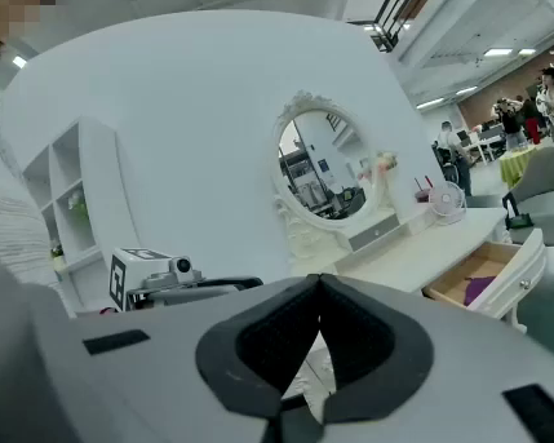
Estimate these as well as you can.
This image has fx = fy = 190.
true distance the spot at (x=382, y=229) to the spot at (x=147, y=162) = 1.144 m
the spot at (x=147, y=162) observed depth = 0.902 m
est. distance the spot at (x=479, y=242) to the spot at (x=304, y=44) = 1.310 m
camera proximity the spot at (x=304, y=44) vs the spot at (x=382, y=229) = the spot at (x=382, y=229)
the spot at (x=238, y=212) distance from lens = 0.893 m
the spot at (x=479, y=242) depth from viewpoint = 0.442 m
the spot at (x=238, y=212) → the spot at (x=271, y=165) length = 0.259 m
